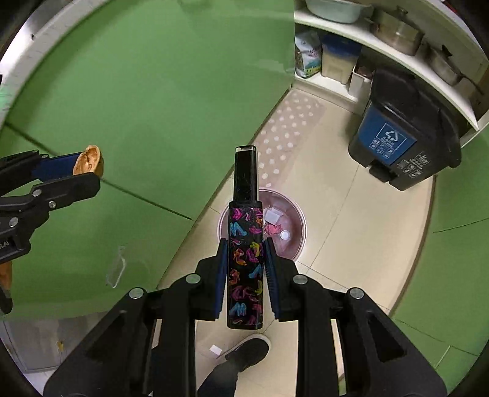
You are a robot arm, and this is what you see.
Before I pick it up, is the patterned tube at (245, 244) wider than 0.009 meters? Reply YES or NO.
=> YES.
